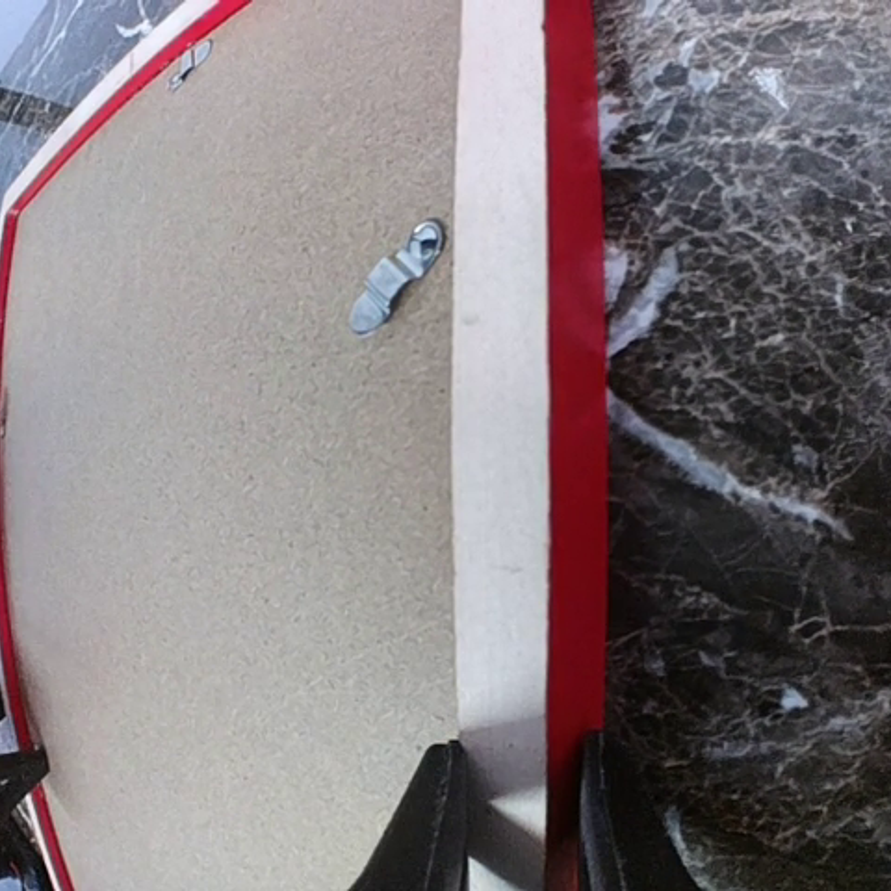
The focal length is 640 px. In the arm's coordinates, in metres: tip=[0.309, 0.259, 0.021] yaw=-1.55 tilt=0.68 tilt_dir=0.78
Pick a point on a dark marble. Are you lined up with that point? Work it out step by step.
Dark marble: pixel (869, 199)
Going straight down, the gripper lands at: (524, 768)
Error right in the image ≈ 0.053 m
Error up in the image ≈ 0.088 m
Image right, in the arm's axes = (cos(yaw), sin(yaw)) = (cos(-1.55), sin(-1.55)) = (0.021, -1.000)
Image up, in the arm's axes = (-sin(yaw), cos(yaw)) = (1.000, 0.021)
Move = error right × image right + error up × image up = 0.053 × (0.021, -1.000) + 0.088 × (1.000, 0.021) = (0.089, -0.051) m
New position = tip + move = (0.309, 0.259) + (0.089, -0.051) = (0.398, 0.208) m
Distance to move = √(0.089² + (-0.051)²) = 0.103 m
Lined up (within 0.02 m)? 0.103 ≥ 0.02, so no
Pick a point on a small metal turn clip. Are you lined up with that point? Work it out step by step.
Small metal turn clip: pixel (416, 258)
Going straight down, the gripper lands at: (524, 768)
Error right in the image ≈ -0.023 m
Error up in the image ≈ 0.087 m
Image right, in the arm's axes = (cos(yaw), sin(yaw)) = (cos(-1.55), sin(-1.55)) = (0.021, -1.000)
Image up, in the arm's axes = (-sin(yaw), cos(yaw)) = (1.000, 0.021)
Move = error right × image right + error up × image up = -0.023 × (0.021, -1.000) + 0.087 × (1.000, 0.021) = (0.087, 0.025) m
New position = tip + move = (0.309, 0.259) + (0.087, 0.025) = (0.396, 0.284) m
Distance to move = √(0.087² + 0.025²) = 0.091 m
Lined up (within 0.02 m)? 0.091 ≥ 0.02, so no
